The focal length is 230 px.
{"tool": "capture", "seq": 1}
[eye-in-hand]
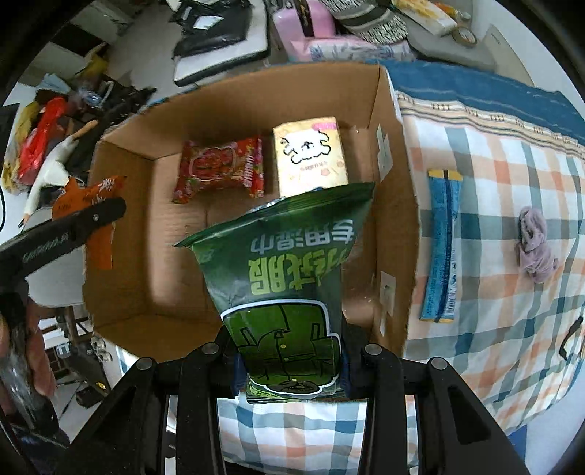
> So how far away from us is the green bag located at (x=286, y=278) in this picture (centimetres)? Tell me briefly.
About 7.0 cm.
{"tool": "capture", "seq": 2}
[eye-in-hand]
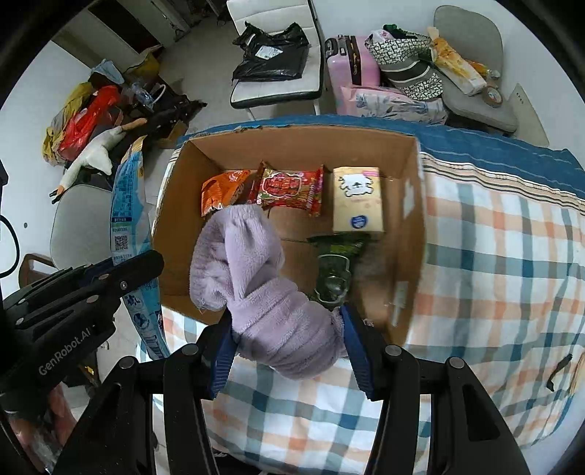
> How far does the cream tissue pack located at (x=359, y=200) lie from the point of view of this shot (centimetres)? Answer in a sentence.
I'd say 27.5 cm.
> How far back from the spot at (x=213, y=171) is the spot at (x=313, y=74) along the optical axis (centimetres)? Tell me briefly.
39.0 cm farther.
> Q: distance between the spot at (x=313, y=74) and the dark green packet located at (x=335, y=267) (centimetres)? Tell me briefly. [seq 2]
Roughly 93.9 cm.
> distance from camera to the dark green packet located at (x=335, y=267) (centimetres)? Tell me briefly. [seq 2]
26.7 cm or so.
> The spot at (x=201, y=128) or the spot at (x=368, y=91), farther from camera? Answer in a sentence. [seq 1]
The spot at (x=201, y=128), it's more distant.
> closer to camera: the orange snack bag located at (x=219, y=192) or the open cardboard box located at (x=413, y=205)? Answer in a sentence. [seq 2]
It's the open cardboard box.
